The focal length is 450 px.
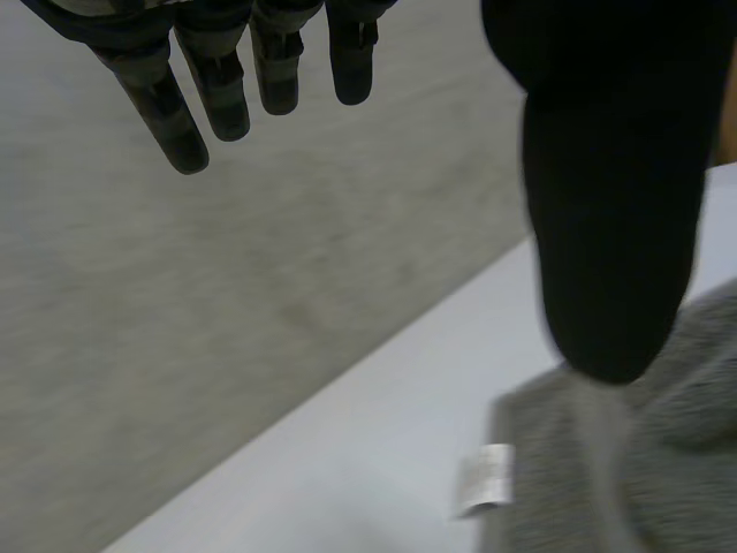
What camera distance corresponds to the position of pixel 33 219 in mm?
469

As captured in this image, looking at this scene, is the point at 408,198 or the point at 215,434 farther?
the point at 408,198

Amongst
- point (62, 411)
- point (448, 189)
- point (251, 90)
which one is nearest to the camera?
point (62, 411)

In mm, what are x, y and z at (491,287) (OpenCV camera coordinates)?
(178, 10, 662)

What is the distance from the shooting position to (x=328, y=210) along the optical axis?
63.2cm

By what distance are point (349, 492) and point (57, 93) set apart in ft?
1.662

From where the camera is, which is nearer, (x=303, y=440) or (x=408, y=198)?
(x=303, y=440)

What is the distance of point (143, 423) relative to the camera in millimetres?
511

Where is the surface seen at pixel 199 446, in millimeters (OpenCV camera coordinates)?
(-203, 199, 538)

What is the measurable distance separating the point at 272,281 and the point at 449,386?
0.872 ft

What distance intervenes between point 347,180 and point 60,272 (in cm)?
36.8

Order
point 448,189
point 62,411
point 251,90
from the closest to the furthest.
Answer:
point 62,411 → point 251,90 → point 448,189

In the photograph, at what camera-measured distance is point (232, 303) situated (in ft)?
1.850

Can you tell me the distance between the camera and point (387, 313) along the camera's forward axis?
671 mm

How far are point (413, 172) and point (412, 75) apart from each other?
0.154m

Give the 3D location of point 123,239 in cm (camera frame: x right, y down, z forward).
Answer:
(-27.8, -4.7, 50.9)

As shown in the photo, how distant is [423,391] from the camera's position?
0.485 metres

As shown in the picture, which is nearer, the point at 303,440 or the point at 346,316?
the point at 303,440

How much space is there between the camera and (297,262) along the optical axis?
0.608 m

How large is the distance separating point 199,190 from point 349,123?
9.29 inches

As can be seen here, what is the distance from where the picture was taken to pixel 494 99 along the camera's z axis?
79.1cm

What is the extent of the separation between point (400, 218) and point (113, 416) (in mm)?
453

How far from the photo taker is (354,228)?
65.0 cm
